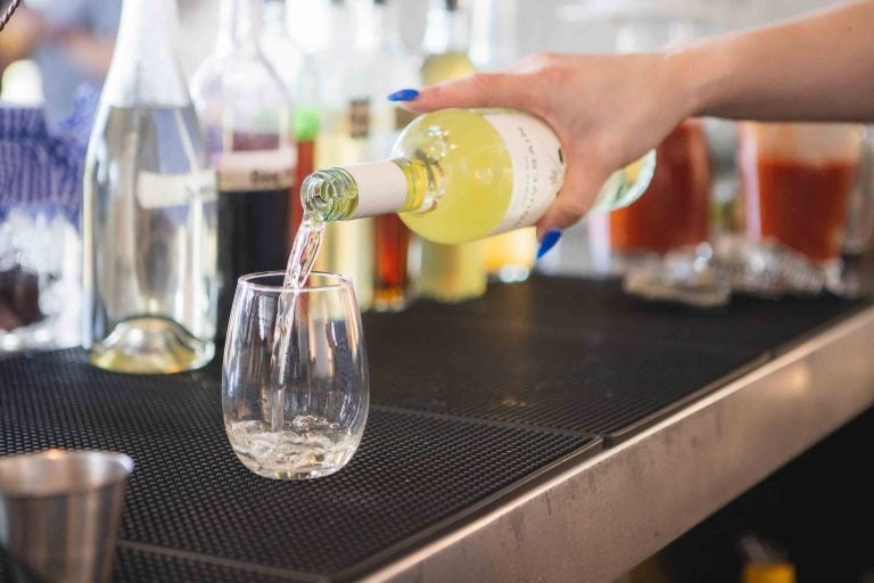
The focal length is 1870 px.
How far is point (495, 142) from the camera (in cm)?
113.3
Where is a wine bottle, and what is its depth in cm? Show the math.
Position in the image: (462, 178)
Endpoints: (302, 188), (653, 164)
Span in pixels = sqrt((653 - 302)^2 + (188 - 164)^2) = 352 px
Real span ≈ 21.3 cm
Depth = focal length * real span / span in pixels = 1870 * 21.3 / 352 = 113.2 cm
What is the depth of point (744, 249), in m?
1.669
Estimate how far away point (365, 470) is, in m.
1.013
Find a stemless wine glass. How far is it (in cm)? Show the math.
Position in the image: (295, 375)
Endpoints: (281, 272), (295, 477)
Span in pixels = sqrt((295 - 281)^2 + (477 - 272)^2) = 205 px
Real span ≈ 10.6 cm
Depth = focal length * real span / span in pixels = 1870 * 10.6 / 205 = 96.7 cm
